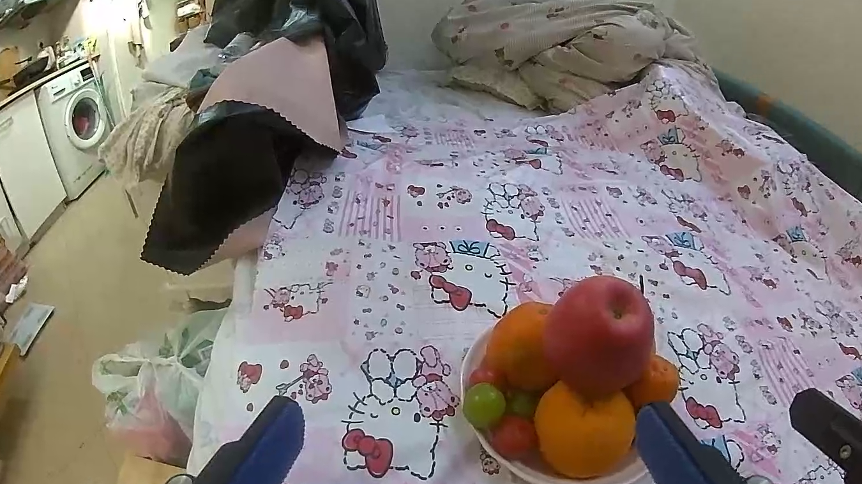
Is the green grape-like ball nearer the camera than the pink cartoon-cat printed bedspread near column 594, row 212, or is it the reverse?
The green grape-like ball.

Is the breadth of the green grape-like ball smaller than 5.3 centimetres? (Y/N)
Y.

